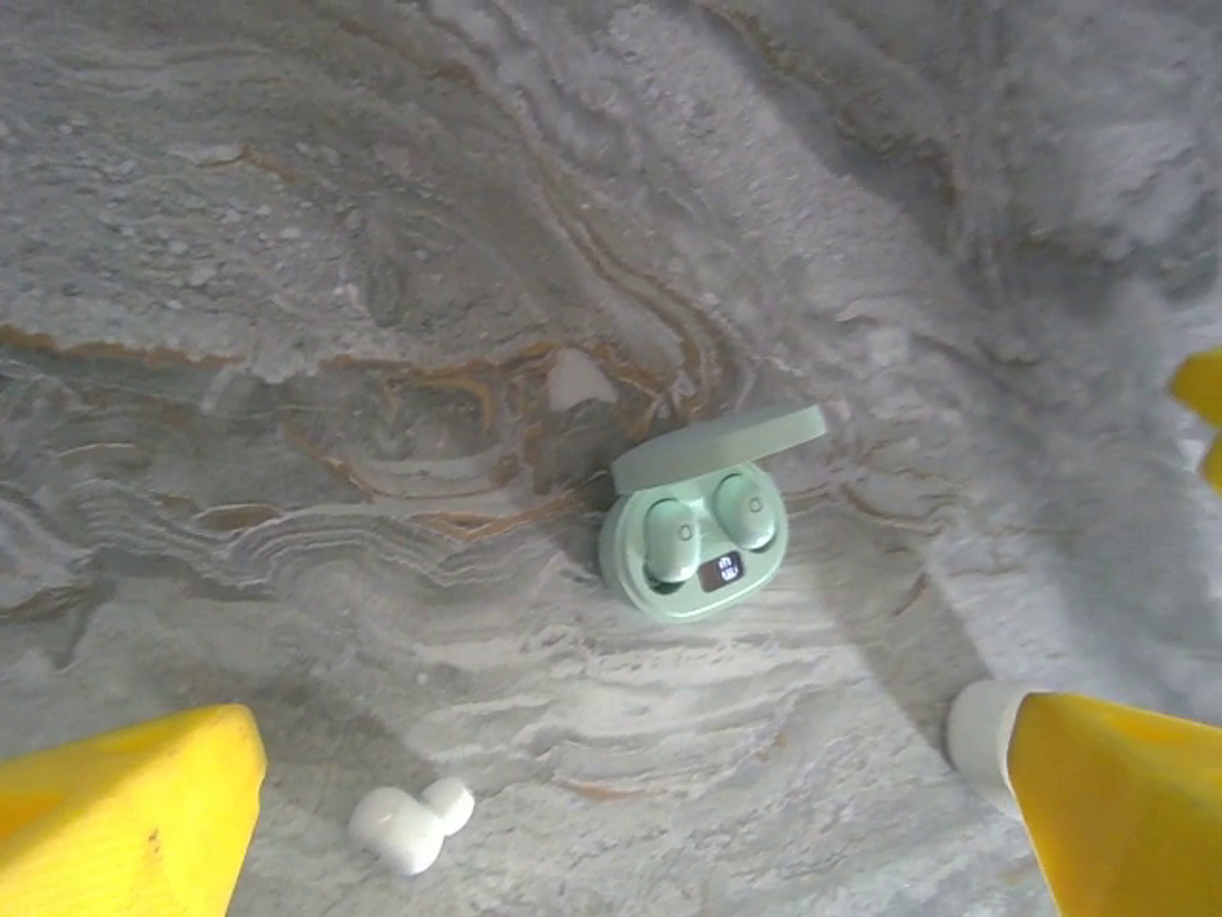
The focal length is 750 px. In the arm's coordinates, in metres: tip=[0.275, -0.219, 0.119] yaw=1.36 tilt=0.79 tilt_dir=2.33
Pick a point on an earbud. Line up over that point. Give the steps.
Earbud: at (673, 533)
Spot straight below the gripper: (418, 668)
Offset right in the image: about 0.059 m
Offset up in the image: about 0.034 m
Image right, in the arm's axes = (cos(yaw), sin(yaw)) = (cos(1.36), sin(1.36)) = (0.209, 0.978)
Image up, in the arm's axes = (-sin(yaw), cos(yaw)) = (-0.978, 0.209)
Move = offset right * image right + offset up * image up = 0.059 * (0.209, 0.978) + 0.034 * (-0.978, 0.209) = (-0.021, 0.065) m
Target = tip + move = (0.275, -0.219) + (-0.021, 0.065) = (0.254, -0.154) m
Length of the move = sqrt((-0.021)^2 + 0.065^2) = 0.068 m
Lined up before moving (within 0.02 m)? 0.068 >= 0.02, so no
